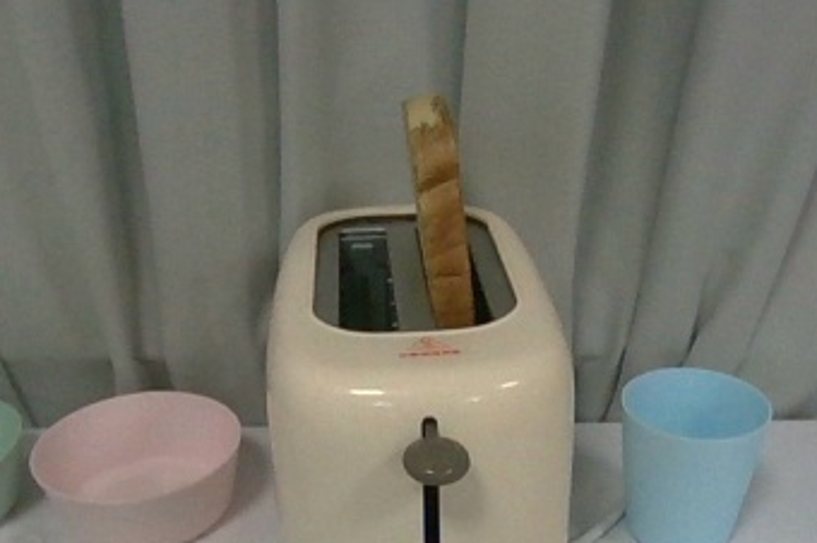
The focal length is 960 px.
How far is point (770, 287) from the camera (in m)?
0.560
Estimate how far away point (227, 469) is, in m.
0.531
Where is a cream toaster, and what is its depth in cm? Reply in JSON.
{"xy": [421, 438], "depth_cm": 35.4}
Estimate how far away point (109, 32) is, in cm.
49.2
